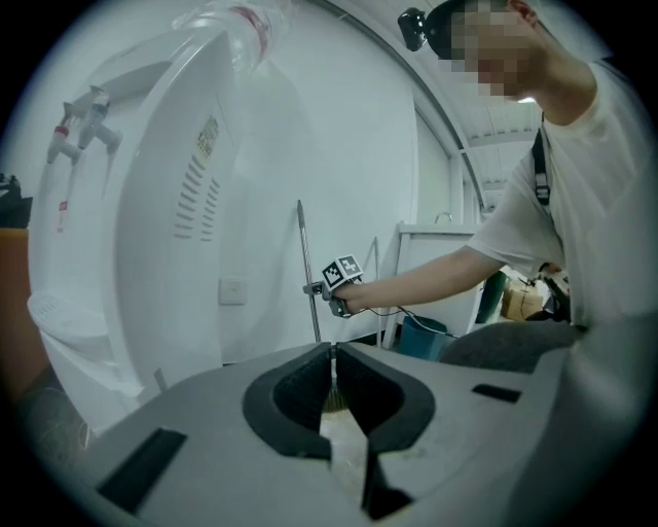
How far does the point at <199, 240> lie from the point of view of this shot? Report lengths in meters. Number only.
0.238
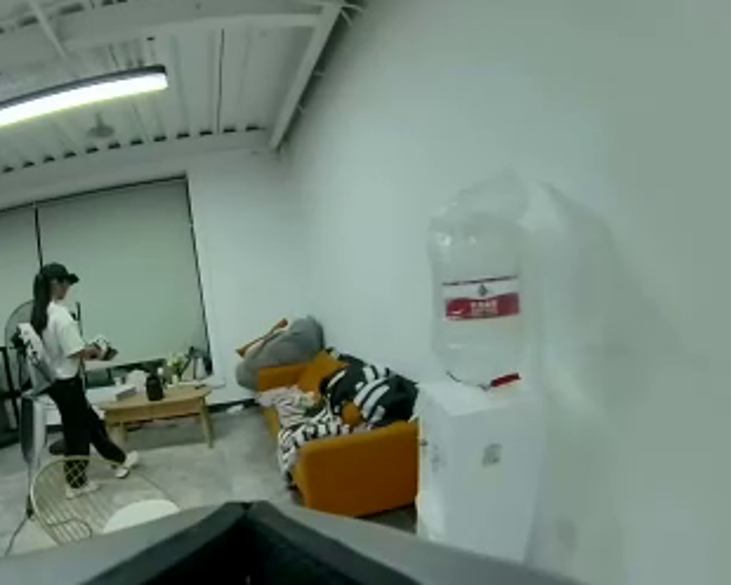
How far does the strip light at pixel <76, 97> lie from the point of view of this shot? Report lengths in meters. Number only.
1.560
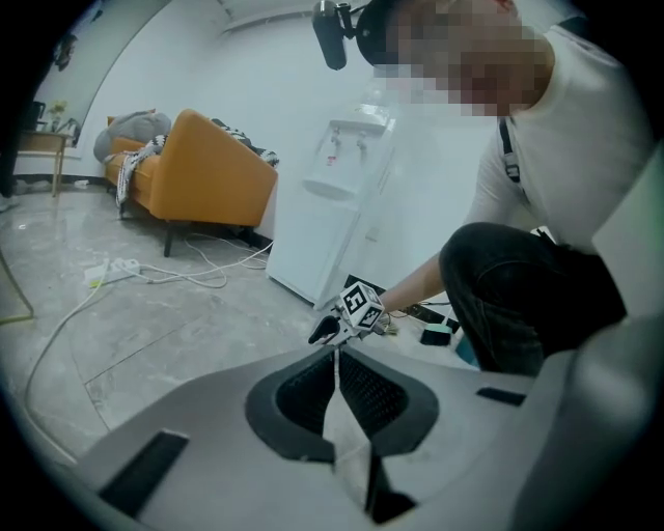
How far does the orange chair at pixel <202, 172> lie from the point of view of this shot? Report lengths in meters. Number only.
0.437
